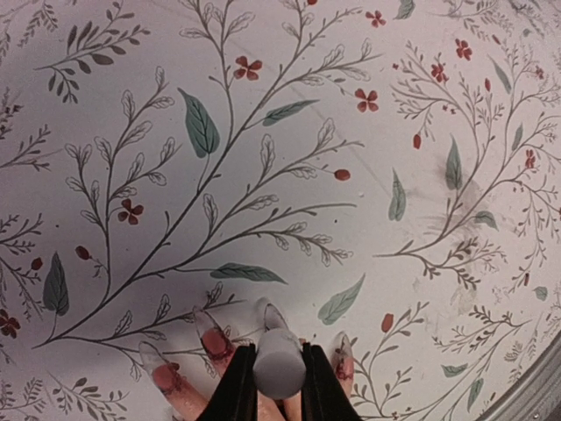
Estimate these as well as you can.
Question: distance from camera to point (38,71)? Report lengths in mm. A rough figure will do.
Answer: 113 mm

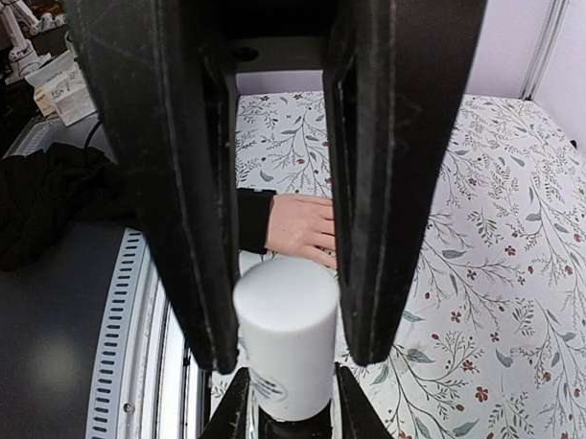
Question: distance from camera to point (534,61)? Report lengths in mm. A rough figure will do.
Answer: 582 mm

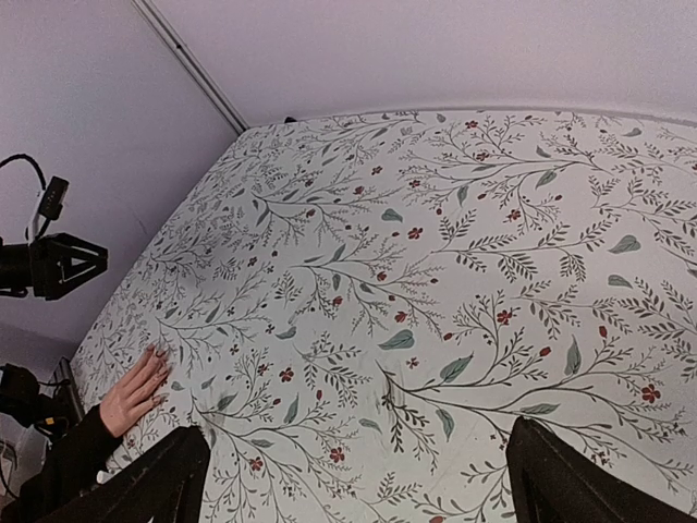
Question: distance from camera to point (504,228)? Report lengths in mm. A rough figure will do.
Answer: 341 mm

